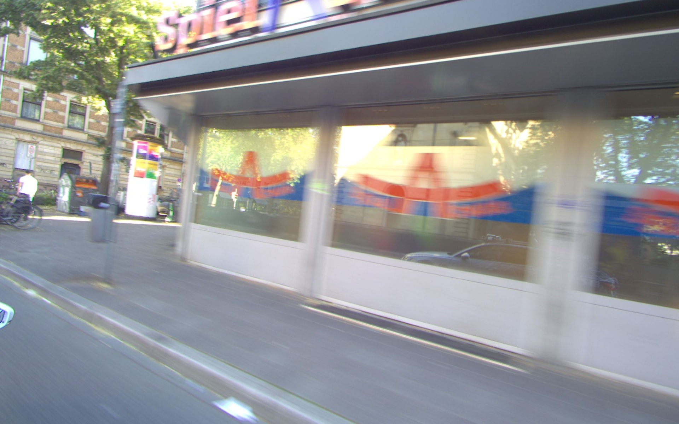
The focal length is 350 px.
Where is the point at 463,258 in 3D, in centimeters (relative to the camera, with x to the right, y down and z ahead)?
(155, 45, 441)

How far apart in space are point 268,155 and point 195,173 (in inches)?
79.4

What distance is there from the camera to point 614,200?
12.1 ft

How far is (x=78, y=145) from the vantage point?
28192mm

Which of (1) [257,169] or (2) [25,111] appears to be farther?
(2) [25,111]

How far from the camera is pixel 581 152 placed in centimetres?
378

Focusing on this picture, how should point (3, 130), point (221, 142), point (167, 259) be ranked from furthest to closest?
point (3, 130)
point (167, 259)
point (221, 142)

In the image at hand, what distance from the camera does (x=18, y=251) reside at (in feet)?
22.2

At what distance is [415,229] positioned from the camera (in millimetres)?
5638

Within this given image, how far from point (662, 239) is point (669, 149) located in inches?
33.8

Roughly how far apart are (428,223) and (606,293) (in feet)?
6.76

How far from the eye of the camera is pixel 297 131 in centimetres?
720

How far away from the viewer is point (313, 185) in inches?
220

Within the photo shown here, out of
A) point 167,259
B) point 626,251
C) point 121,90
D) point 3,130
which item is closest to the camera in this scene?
point 626,251

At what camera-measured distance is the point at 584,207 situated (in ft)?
12.3

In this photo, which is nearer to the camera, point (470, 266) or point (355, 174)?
point (470, 266)

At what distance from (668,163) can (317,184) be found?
13.7 ft

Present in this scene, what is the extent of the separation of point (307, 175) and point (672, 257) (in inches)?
180

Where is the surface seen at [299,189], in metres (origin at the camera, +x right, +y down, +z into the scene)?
(-0.68, -0.51, 5.79)

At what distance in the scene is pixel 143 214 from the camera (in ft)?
56.8

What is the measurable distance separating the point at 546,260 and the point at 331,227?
2.95 metres

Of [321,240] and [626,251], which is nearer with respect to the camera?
[626,251]

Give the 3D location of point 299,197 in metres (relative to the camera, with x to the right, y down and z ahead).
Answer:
(-0.70, -0.38, 5.80)
